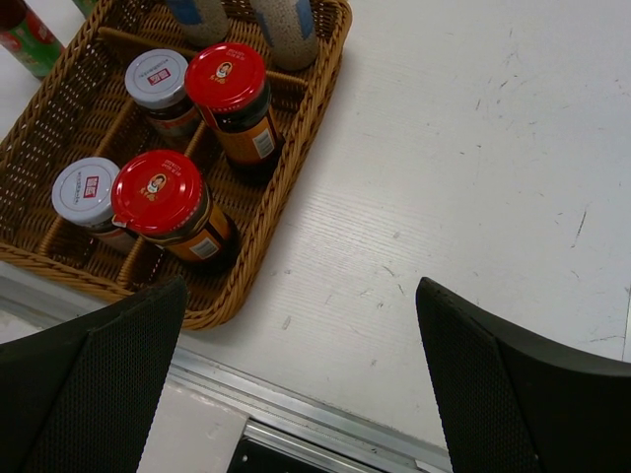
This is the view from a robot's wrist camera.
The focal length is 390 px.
A straight line from the metal rail located at [325, 415] to the spot at pixel [334, 195] would be 22.2 centimeters long.
The z-distance from the camera to the metal rail located at [325, 415] is 35.7 centimeters.
The camera's distance to the spot at pixel [534, 97] comes out to 44.7 centimeters.
Of the spot at pixel [497, 454] and the spot at pixel [452, 353], the shallower in depth is the spot at pixel [497, 454].
In camera coordinates, the spot at pixel [605, 109] has a depth of 43.7 centimeters.
The estimated distance from the spot at pixel [497, 454] to the spot at pixel [452, 353] is 3.0 centimeters.
The camera is separated from the spot at pixel [334, 195] by 42.2 centimeters.
The distance from the camera to the spot at pixel [558, 416] is 6.1 centimeters.
